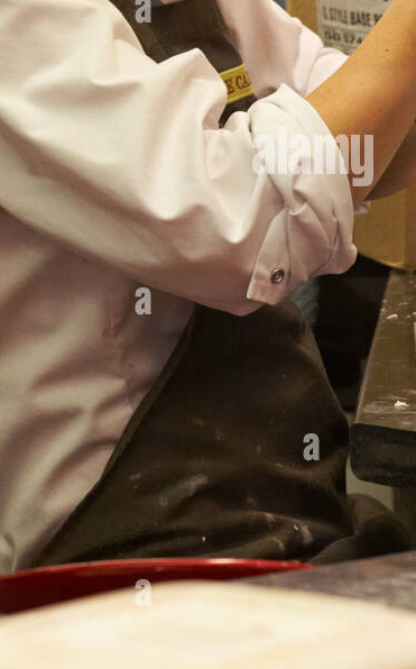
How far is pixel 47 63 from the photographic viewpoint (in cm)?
133

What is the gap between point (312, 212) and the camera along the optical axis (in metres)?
1.35

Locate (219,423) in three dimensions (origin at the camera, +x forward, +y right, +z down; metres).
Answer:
(1.50, 0.01, 0.08)

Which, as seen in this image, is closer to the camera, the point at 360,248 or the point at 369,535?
the point at 369,535

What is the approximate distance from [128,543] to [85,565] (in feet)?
1.07

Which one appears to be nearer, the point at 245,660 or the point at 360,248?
the point at 245,660

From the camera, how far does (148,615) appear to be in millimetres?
712

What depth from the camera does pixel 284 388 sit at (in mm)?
1550

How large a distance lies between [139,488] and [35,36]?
39cm

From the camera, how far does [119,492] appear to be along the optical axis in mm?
1465

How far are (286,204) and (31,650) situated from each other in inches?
28.4

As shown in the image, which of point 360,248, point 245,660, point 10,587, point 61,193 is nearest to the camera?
point 245,660

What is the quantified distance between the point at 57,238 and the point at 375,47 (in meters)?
0.30

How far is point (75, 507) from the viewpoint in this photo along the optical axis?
1.47m

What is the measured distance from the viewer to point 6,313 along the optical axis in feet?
4.84

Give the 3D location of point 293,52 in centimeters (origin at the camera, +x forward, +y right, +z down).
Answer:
(182, 9, -30)

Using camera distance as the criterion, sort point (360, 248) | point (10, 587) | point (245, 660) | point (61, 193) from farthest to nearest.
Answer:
point (360, 248), point (61, 193), point (10, 587), point (245, 660)

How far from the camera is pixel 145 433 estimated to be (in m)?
1.47

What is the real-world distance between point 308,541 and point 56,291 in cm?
31

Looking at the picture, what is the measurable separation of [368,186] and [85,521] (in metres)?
0.37

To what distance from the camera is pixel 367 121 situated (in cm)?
138

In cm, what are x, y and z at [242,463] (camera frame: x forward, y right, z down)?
(151, 3, 11)
